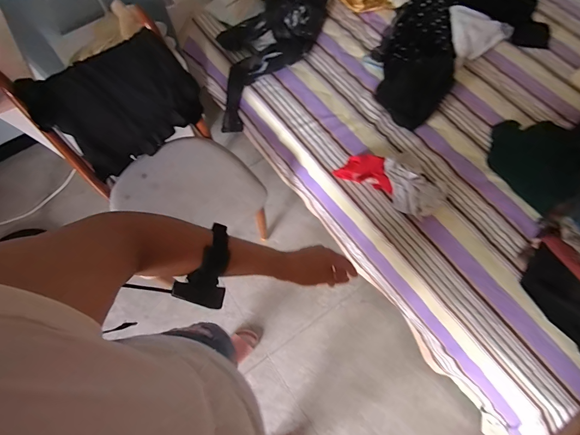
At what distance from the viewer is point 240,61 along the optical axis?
4.372ft

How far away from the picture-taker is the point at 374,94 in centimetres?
124.8

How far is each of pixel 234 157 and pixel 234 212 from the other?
204 millimetres

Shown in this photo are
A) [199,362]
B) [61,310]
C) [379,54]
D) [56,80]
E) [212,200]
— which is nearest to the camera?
[61,310]

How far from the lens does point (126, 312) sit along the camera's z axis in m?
1.348

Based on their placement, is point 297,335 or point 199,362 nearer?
point 199,362

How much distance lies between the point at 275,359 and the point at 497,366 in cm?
76.5

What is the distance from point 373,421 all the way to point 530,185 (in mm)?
1001

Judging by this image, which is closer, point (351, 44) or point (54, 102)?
point (54, 102)

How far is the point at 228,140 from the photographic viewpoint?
5.608 feet

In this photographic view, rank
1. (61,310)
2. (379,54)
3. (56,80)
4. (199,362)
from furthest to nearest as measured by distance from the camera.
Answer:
(379,54)
(56,80)
(199,362)
(61,310)

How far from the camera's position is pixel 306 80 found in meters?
1.291

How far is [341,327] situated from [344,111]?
0.861 m

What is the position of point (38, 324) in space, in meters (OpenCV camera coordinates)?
(-0.141, 0.060, 0.180)

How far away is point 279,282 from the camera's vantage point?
1.380m

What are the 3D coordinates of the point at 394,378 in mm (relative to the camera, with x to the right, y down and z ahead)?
(400, 618, 1262)

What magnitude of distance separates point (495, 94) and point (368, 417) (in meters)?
1.317

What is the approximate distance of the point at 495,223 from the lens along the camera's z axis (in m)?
1.080

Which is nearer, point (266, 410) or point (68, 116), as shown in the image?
point (68, 116)

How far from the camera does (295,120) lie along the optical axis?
124.2cm

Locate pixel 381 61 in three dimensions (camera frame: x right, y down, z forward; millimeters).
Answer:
(367, -625, 1316)

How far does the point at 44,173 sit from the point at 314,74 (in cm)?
141.8

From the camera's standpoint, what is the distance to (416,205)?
107.0cm
